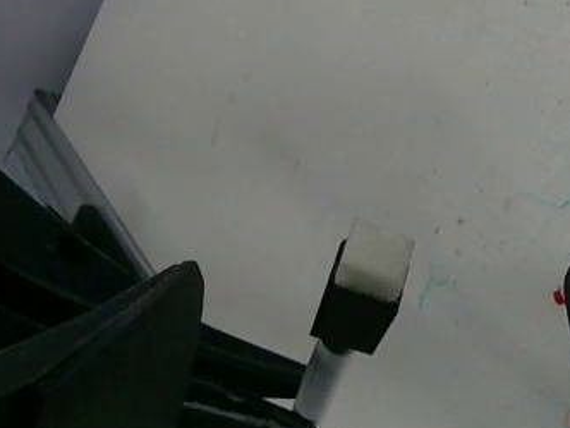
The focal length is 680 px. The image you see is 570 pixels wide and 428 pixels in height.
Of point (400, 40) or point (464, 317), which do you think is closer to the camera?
point (464, 317)

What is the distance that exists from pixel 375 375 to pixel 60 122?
474 millimetres

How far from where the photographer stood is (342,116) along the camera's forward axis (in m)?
0.421

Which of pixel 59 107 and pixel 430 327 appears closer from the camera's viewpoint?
pixel 430 327

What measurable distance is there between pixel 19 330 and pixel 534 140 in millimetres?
245

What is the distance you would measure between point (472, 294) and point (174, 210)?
278mm

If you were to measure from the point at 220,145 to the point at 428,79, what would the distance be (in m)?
0.189

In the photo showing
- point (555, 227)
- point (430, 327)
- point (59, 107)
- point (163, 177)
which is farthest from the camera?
point (59, 107)

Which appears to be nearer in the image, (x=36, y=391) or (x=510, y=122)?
(x=36, y=391)

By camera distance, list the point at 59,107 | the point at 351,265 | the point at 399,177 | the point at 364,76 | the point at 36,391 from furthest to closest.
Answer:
the point at 59,107
the point at 364,76
the point at 399,177
the point at 351,265
the point at 36,391

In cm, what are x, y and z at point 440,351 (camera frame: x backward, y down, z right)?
(-34.8, 7.1, 8.1)

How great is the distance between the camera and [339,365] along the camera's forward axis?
150mm

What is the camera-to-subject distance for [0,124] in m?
0.768

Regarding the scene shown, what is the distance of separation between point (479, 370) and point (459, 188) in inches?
3.66

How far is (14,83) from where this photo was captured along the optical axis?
2.453ft

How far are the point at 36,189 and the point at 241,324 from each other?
1.151 feet

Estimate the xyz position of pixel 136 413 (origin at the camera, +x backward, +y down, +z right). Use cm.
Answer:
(-11.7, 3.2, -2.4)

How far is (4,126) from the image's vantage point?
30.39 inches

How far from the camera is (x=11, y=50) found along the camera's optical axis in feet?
2.377

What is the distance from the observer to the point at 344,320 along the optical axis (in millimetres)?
122

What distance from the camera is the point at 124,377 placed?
11.2 centimetres

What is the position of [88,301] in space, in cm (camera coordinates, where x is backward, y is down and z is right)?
(-17.9, 2.1, -4.8)

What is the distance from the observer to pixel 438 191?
359 mm
